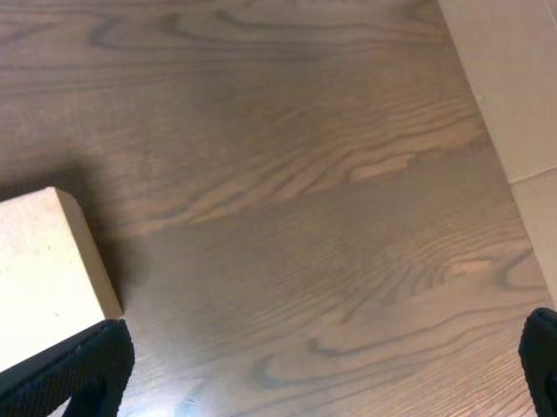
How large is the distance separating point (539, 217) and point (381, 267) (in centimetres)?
27.4

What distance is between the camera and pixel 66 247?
0.355 metres

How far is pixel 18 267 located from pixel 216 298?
0.202 metres

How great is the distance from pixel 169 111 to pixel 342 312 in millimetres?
347

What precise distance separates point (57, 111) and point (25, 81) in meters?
0.050

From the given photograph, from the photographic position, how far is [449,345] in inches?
20.56

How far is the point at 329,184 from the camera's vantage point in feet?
1.750

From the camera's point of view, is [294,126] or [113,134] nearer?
[113,134]

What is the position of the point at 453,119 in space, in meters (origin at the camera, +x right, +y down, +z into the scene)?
(0.289, -0.147, 0.604)

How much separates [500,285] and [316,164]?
1.122ft

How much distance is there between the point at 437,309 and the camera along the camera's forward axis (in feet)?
1.737

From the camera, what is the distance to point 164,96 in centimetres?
51.1

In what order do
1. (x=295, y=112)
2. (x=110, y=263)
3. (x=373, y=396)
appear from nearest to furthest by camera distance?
(x=110, y=263), (x=373, y=396), (x=295, y=112)

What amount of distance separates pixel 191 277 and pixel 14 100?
291mm

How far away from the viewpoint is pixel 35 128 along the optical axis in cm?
47.0

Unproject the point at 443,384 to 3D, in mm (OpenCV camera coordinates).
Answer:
(229, 245, 509)

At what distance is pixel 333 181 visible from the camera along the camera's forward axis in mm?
535

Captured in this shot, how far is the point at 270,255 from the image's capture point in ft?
1.625

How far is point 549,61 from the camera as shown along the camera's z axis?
0.486 m

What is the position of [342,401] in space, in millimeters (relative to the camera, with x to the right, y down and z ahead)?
(82, 244, 477)

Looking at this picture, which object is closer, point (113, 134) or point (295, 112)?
point (113, 134)

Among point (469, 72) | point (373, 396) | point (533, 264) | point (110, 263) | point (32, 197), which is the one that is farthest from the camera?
point (469, 72)

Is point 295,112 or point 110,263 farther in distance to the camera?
point 295,112
